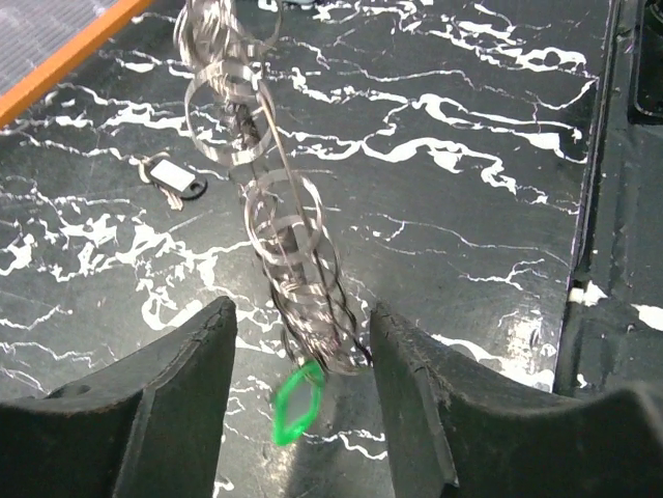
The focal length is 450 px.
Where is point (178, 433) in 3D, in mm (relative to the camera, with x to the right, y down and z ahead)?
(-29, 35, 84)

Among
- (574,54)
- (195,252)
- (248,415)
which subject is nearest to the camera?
(248,415)

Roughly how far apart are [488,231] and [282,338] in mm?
129

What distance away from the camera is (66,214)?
0.291 m

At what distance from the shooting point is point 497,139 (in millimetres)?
289

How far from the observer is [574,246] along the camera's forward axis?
0.248 metres

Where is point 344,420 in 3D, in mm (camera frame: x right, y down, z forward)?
(6, 81, 212)

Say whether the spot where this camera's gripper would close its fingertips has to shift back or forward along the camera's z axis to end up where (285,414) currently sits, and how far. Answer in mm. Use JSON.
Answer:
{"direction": "forward", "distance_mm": 66}

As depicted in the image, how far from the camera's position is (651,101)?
288mm

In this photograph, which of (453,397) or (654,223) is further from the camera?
(654,223)

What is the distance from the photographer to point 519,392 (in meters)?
0.075

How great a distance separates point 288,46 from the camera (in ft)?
1.166

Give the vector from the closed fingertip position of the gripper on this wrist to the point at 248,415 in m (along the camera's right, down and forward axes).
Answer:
(-0.031, 0.062, 0.068)

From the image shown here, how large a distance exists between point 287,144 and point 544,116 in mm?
168

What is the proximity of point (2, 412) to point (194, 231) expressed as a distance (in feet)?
0.795

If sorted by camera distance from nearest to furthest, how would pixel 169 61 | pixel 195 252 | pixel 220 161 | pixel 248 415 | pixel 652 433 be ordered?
pixel 652 433
pixel 248 415
pixel 195 252
pixel 220 161
pixel 169 61

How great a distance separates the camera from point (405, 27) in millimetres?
353

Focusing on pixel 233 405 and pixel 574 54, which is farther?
pixel 574 54

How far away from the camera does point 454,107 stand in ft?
1.003

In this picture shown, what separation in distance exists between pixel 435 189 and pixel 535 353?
108mm

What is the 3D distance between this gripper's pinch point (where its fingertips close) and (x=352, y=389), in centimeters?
8.8

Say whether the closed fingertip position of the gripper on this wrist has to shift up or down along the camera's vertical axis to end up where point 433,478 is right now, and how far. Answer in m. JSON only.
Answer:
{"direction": "down", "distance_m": 0.020}

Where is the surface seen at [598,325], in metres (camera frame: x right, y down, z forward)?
(0.132, 0.038, 0.227)

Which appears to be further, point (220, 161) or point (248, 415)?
point (220, 161)

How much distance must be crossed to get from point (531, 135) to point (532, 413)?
11.06 inches

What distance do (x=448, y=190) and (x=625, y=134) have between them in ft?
0.385

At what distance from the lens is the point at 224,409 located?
0.419 ft
